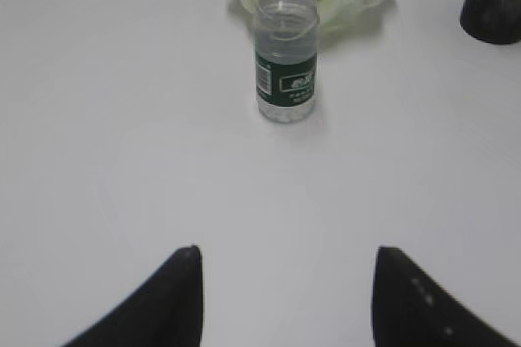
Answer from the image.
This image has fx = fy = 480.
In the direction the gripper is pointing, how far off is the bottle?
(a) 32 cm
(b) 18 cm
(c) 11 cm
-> (a)
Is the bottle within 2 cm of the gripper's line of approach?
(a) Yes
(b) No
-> (b)
